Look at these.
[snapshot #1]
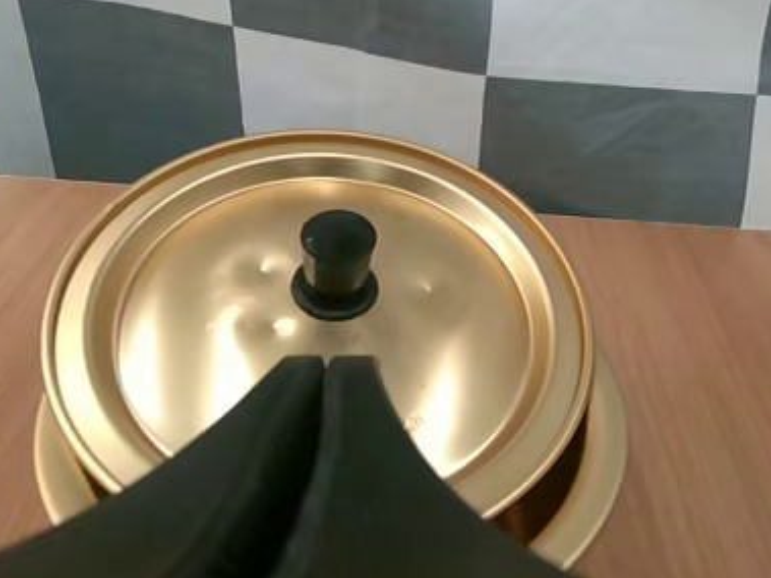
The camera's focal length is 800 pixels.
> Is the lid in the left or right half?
left
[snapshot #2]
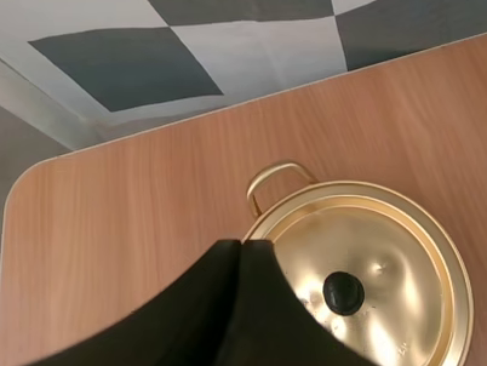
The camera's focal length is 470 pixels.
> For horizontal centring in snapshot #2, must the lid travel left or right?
left
